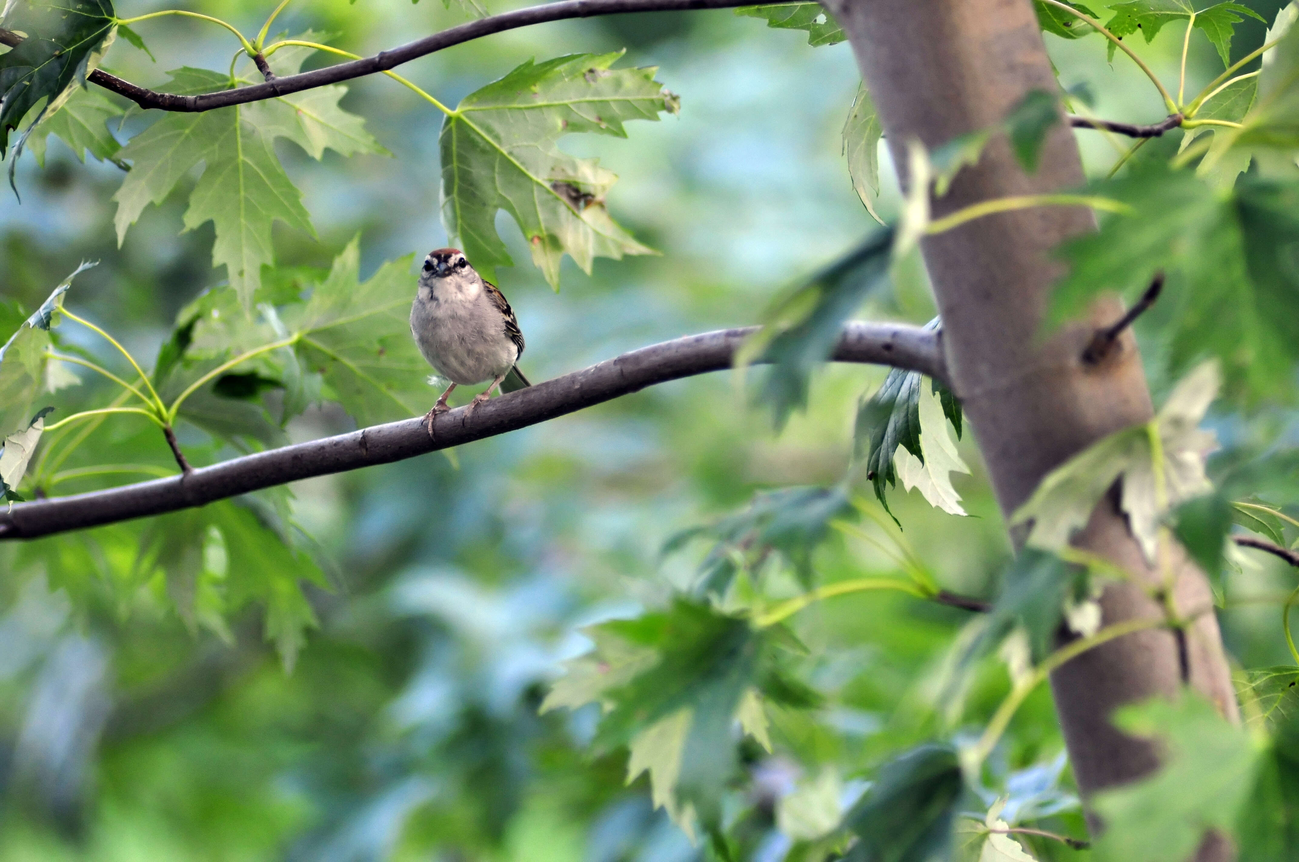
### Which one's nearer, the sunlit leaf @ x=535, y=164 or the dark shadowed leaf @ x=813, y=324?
Should be the dark shadowed leaf.

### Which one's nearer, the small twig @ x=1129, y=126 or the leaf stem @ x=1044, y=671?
Should be the leaf stem.

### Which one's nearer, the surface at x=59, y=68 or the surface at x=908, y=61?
Should be the surface at x=908, y=61.

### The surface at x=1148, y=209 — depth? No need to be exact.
Depth: 534 millimetres.

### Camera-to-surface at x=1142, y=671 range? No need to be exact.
576 millimetres or so.

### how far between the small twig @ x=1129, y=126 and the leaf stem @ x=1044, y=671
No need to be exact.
That's roughly 279 millimetres.

